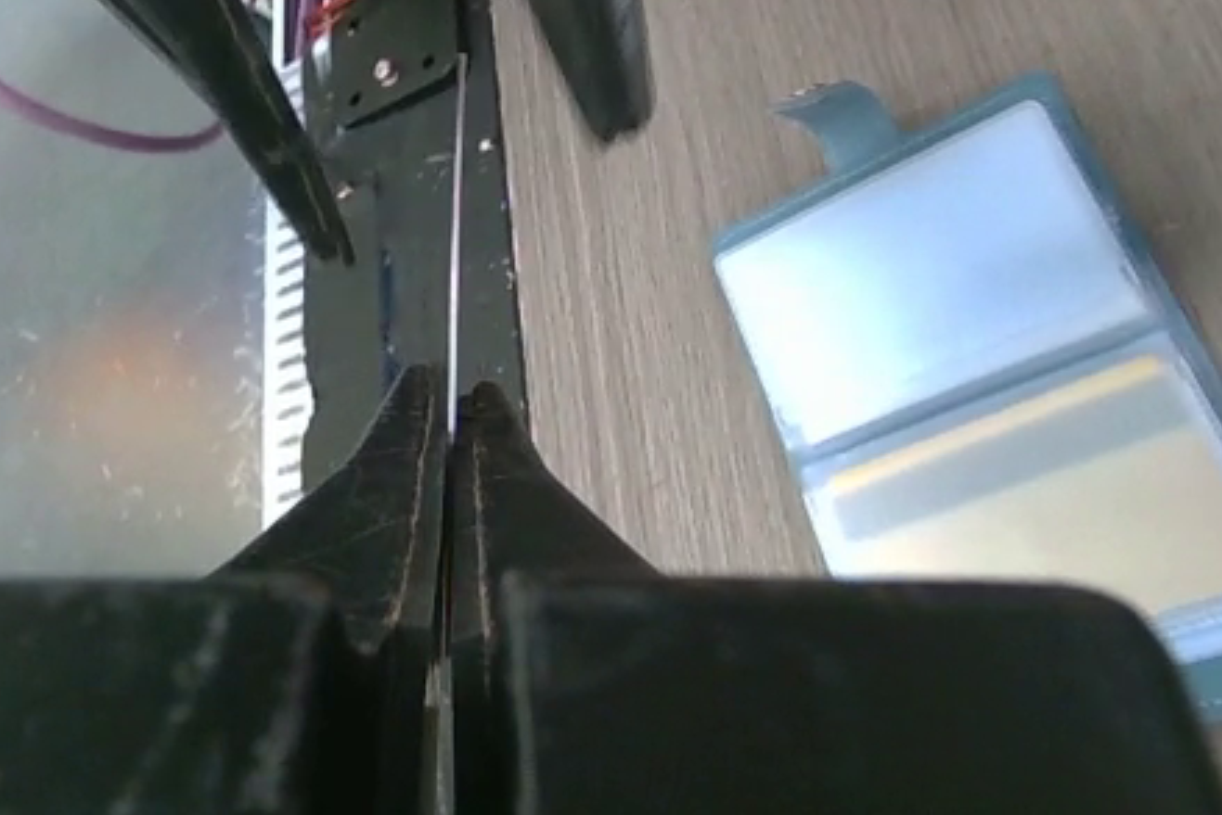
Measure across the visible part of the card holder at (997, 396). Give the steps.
Physical size ≈ 10.2 cm
Opposite edges: (820, 539), (1187, 328)
Size in the image = √((1187 - 820)² + (539 - 328)²) = 423 px
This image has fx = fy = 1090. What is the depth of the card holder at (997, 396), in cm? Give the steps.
Depth = focal length × physical size / size in the image = 1090 × 10.2 / 423 = 26.3 cm
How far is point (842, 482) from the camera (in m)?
0.29
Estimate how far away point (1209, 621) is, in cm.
23.2
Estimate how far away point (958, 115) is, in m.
0.29
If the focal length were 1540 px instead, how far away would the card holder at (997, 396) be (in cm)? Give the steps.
Depth = focal length × physical size / size in the image = 1540 × 10.2 / 423 = 37.1 cm
